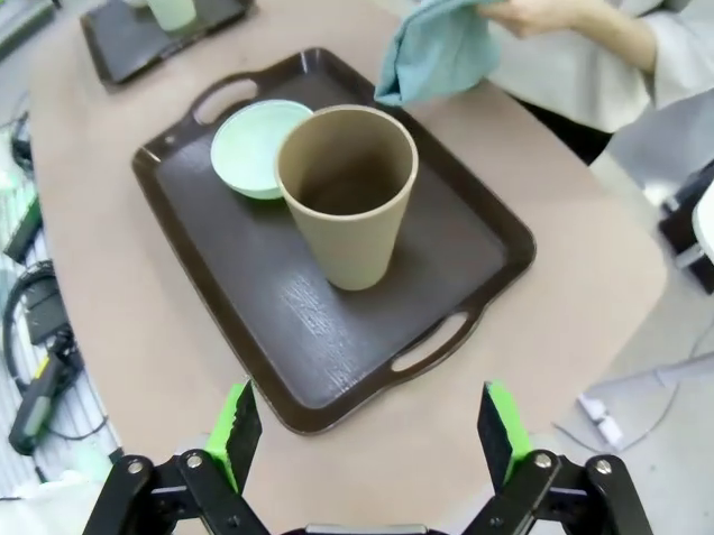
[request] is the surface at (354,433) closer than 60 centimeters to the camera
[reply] Yes.
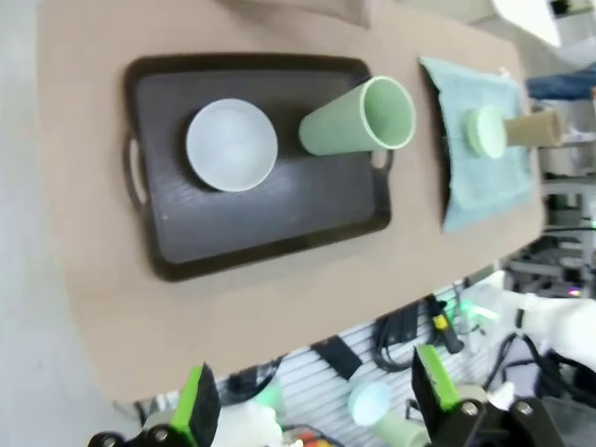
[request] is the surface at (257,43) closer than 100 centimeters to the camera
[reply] Yes.
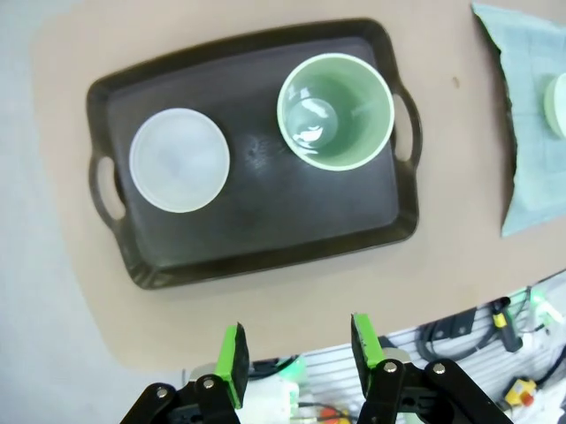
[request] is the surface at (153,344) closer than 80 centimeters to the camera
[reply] Yes.
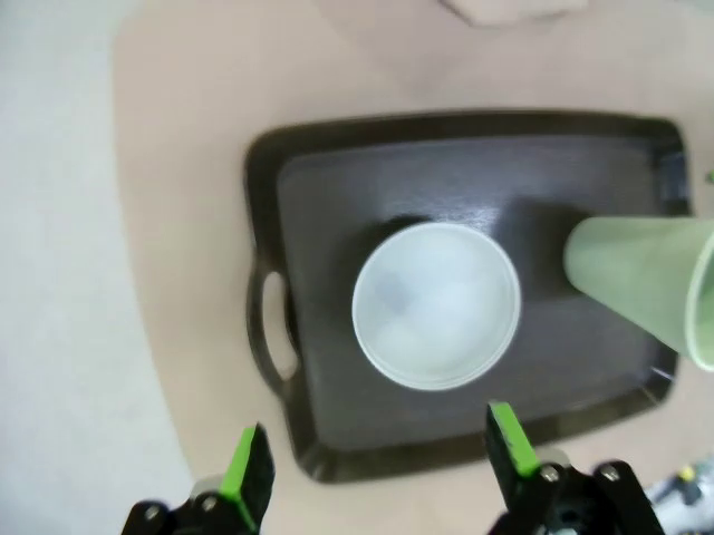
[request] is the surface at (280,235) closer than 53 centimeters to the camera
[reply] Yes.
